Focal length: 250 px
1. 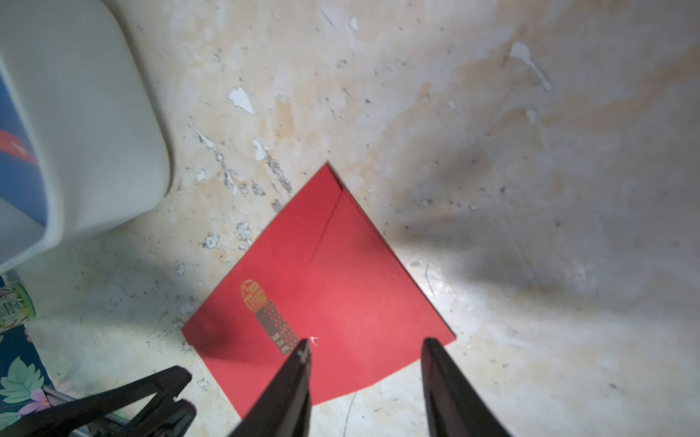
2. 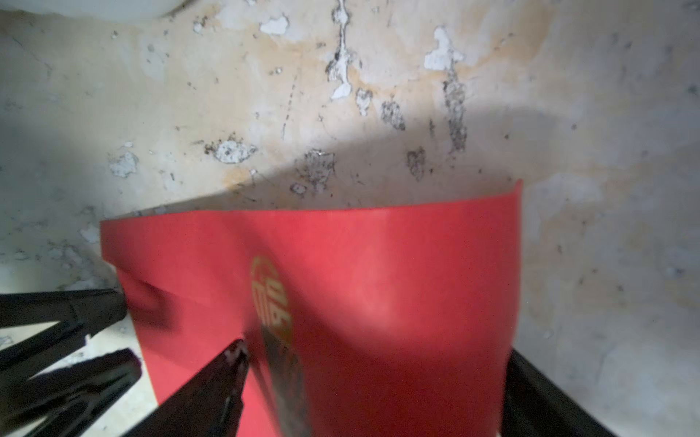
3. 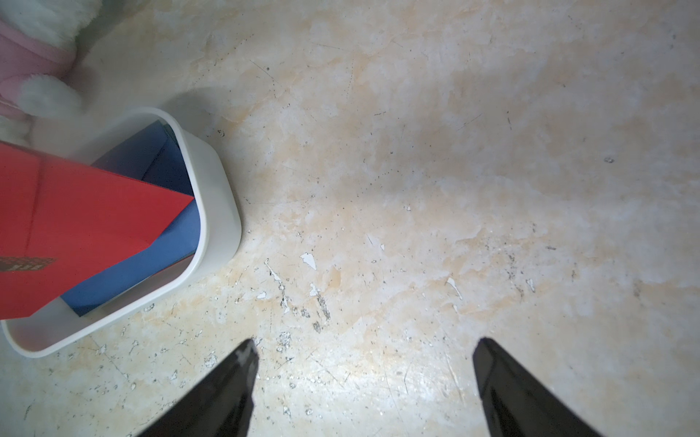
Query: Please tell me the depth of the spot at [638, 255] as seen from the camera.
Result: Around 20.4 centimetres.
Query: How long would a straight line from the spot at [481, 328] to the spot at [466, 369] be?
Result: 3.7 centimetres
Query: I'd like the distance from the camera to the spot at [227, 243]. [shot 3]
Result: Looks like 23.7 centimetres.
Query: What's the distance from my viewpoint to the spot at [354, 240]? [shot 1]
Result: Around 13.7 centimetres.
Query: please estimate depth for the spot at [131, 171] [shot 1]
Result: The spot at [131, 171] sits about 15.6 centimetres away.
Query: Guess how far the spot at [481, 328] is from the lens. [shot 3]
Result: 22.2 centimetres or so.
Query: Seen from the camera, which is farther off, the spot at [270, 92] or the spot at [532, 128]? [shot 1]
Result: That would be the spot at [270, 92].
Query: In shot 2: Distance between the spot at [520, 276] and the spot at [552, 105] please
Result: Just about 5.2 centimetres.
